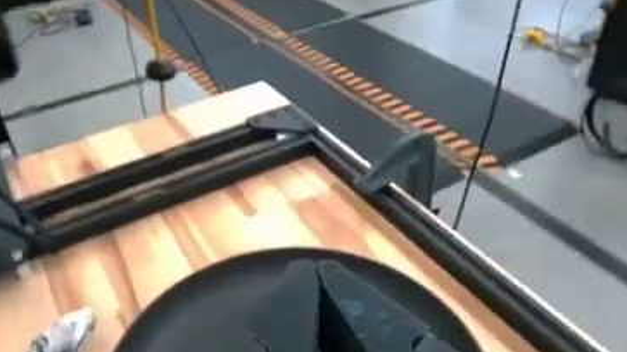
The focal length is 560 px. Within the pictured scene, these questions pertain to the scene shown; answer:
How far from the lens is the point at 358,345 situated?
0.243 feet

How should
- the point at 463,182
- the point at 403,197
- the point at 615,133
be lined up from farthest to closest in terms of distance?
the point at 615,133
the point at 463,182
the point at 403,197

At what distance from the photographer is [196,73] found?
8.631 ft

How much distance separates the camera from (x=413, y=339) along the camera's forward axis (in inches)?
2.90

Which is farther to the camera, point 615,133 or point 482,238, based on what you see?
point 615,133

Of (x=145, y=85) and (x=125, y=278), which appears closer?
(x=125, y=278)

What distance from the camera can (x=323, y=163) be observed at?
1.952ft

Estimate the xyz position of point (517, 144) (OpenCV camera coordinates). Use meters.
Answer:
(0.742, -0.116, 2.120)

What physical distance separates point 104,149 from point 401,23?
2.665 m

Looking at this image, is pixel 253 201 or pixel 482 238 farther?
pixel 482 238

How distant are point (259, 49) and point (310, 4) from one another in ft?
2.213

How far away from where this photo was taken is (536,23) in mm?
2999

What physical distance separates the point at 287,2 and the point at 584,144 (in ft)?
6.363

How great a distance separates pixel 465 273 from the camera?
1.498 ft

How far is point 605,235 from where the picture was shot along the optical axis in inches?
68.06

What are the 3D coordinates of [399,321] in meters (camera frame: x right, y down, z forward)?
(0.012, 0.020, 0.079)

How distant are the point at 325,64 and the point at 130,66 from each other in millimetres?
962

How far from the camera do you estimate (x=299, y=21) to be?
10.239 feet

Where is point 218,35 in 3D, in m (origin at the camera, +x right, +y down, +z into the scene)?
(-0.519, -0.758, 2.992)

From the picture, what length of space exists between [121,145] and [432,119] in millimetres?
1777

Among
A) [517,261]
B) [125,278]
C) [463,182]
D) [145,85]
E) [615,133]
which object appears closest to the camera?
[125,278]

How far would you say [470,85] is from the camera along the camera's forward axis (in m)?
2.484

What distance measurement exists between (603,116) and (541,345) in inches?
81.43
